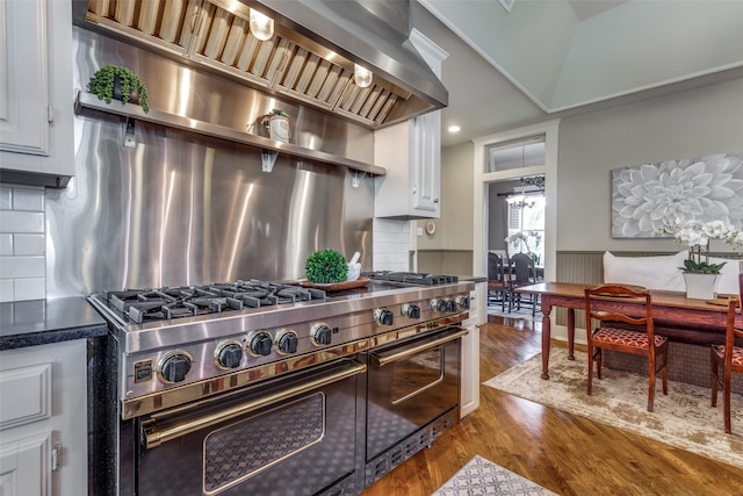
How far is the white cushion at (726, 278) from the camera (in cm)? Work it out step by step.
Edges: (726, 258), (726, 294)
Real size: about 31.3 cm
Size in the image = 294 - 258 = 36 px
Focal length: about 340 px
Distance = focal length * real size / size in the image = 340 * 31.3 / 36 = 295.6 cm
